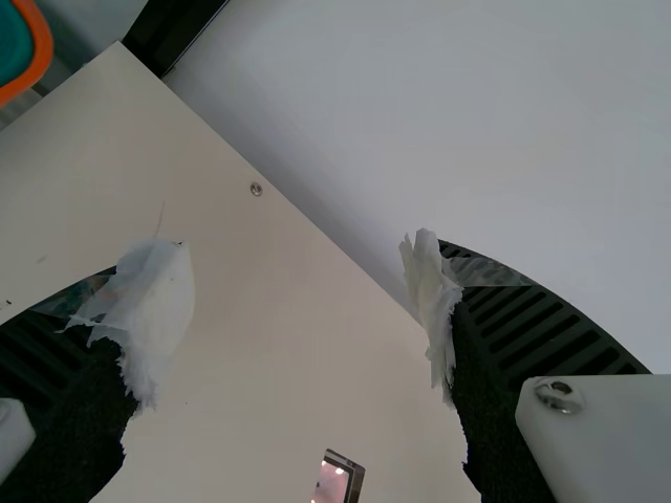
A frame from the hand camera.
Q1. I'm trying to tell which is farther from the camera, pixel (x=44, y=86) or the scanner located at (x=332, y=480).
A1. The scanner located at (x=332, y=480) is further.

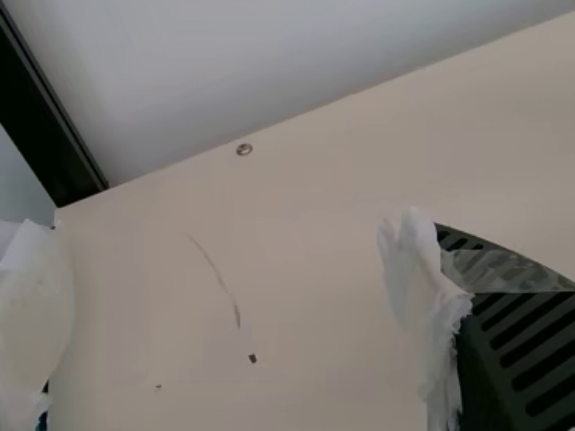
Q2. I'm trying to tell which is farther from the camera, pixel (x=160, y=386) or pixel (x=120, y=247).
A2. Pixel (x=120, y=247) is further.

